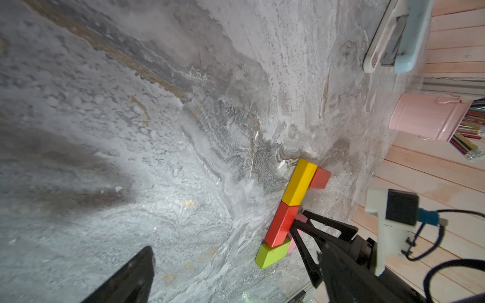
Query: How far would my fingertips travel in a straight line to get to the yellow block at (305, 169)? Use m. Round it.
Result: 0.15 m
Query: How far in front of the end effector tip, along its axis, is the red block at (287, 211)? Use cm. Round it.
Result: 11 cm
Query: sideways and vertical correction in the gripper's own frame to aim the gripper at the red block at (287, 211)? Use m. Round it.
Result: 0.06 m right / 0.08 m down
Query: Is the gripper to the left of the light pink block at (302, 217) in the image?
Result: Yes
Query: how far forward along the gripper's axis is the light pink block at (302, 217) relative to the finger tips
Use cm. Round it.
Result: 14 cm
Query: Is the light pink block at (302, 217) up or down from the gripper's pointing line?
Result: Down
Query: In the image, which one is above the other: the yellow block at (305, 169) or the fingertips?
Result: The yellow block at (305, 169)
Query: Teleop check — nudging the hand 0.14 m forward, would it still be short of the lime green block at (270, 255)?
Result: No
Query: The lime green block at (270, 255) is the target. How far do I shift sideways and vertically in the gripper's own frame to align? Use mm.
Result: 45 mm right / 135 mm down
